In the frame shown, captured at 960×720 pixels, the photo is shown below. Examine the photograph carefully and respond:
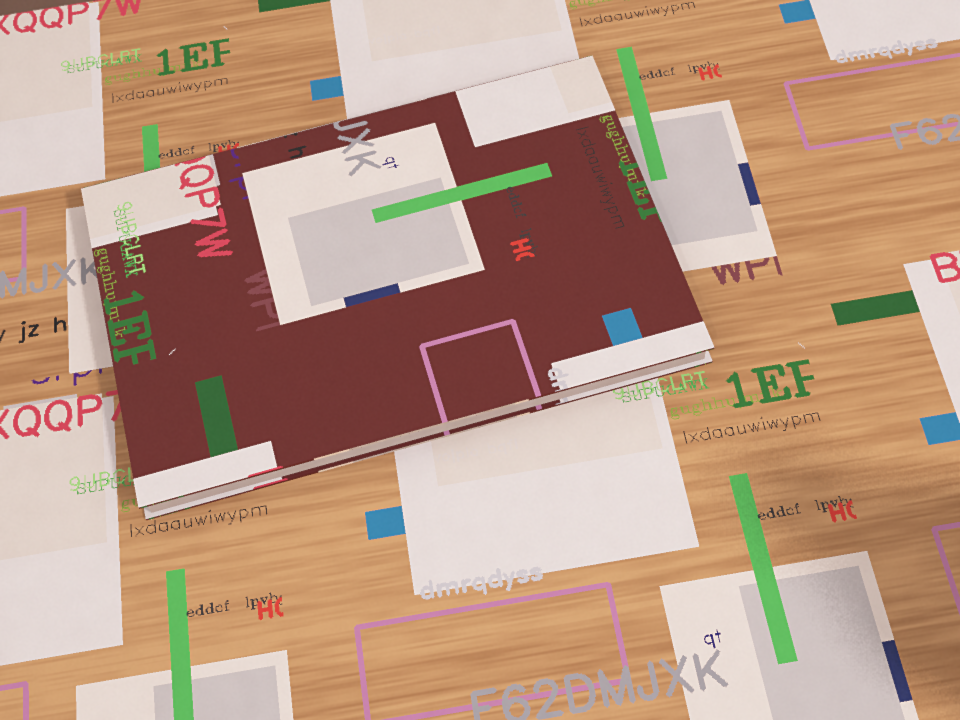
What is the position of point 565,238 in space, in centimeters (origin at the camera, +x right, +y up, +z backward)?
(2.7, 3.8, -47.8)

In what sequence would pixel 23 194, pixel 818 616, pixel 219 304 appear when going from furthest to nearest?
pixel 23 194 > pixel 219 304 > pixel 818 616

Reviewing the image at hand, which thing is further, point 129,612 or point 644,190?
point 644,190

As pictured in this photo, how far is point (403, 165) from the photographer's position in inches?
19.52

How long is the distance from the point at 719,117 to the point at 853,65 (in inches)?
2.01

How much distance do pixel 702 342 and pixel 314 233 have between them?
12.8 cm

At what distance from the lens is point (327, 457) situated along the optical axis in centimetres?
45.0

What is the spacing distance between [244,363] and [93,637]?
0.302ft

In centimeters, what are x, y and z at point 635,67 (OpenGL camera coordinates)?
(5.4, 10.1, -52.2)

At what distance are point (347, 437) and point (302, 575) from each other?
0.042 metres

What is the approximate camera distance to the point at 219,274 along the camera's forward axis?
47.9 centimetres

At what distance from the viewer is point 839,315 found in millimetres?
468

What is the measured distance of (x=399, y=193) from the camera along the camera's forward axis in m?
0.490

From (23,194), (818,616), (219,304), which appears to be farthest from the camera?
(23,194)

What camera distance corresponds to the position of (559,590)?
0.430 meters

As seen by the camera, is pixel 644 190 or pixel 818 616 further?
pixel 644 190

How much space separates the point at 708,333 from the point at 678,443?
3.5 centimetres

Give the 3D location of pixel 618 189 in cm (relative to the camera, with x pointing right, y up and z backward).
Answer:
(4.4, 5.5, -48.6)

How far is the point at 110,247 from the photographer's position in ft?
1.598

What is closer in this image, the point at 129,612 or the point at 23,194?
the point at 129,612

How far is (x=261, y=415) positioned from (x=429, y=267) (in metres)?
0.071

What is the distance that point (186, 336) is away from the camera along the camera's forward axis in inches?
18.45

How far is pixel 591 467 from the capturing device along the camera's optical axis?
1.470ft
